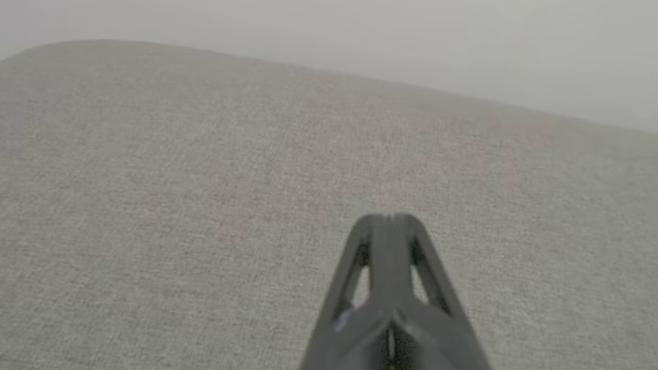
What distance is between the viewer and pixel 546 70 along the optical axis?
0.642 m

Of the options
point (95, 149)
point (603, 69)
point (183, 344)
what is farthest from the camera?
point (603, 69)

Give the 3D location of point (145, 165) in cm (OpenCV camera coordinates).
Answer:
(-10.5, -1.3, 34.2)

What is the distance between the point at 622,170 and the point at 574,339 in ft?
0.590

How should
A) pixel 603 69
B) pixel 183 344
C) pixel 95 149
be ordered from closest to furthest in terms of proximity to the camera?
pixel 183 344, pixel 95 149, pixel 603 69

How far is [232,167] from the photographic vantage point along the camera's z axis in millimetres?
346

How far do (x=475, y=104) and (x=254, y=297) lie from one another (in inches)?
11.06

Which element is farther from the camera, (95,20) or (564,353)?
(95,20)

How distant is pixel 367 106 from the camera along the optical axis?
1.436 feet

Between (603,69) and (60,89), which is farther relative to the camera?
(603,69)

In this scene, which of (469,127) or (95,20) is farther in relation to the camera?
(95,20)

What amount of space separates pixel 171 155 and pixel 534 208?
221 millimetres

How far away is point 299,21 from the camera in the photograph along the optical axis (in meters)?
0.642

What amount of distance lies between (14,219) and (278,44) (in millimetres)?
416

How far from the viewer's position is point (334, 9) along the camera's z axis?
63.0 centimetres

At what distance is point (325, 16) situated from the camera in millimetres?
636

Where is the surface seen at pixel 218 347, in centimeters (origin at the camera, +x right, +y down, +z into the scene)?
(-4.5, 6.5, 24.4)

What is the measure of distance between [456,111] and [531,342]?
23.2 centimetres

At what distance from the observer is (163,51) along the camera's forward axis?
512mm

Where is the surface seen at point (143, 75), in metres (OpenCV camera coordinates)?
(-0.144, -0.087, 0.453)

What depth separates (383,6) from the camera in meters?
0.622

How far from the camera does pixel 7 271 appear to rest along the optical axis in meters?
0.270
